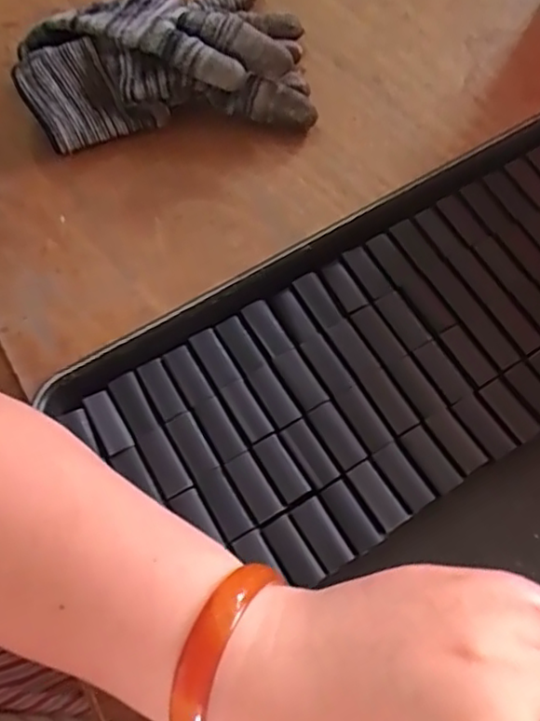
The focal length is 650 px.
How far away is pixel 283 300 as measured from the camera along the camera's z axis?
32.7 centimetres

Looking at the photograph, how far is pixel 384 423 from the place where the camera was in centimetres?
29.7

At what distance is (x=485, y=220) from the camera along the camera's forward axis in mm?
335

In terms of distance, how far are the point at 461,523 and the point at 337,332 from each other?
10.6 centimetres

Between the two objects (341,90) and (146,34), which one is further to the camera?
(341,90)

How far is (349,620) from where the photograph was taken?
0.642 feet

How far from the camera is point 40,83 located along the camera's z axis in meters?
0.366

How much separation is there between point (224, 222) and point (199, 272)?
3.5 centimetres

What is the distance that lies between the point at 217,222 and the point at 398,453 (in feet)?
0.553

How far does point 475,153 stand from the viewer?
0.344m

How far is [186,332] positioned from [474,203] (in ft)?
0.544

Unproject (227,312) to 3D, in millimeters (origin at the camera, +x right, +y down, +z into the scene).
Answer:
(-21, -24, 325)

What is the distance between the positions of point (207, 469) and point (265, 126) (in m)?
0.206

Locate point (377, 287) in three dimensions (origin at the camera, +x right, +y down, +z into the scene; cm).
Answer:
(5.4, -3.7, 32.5)

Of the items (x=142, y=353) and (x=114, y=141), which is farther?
(x=114, y=141)

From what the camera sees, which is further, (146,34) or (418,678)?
(146,34)

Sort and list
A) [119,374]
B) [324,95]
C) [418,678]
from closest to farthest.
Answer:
[418,678]
[119,374]
[324,95]

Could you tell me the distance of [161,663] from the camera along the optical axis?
0.638 feet

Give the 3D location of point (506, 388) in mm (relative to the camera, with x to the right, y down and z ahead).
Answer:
(111, 13, 301)

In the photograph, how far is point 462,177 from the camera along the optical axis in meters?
0.344

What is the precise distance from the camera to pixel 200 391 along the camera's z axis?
31.0 cm

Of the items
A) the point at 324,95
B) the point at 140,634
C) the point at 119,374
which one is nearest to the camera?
the point at 140,634

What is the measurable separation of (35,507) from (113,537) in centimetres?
3.0
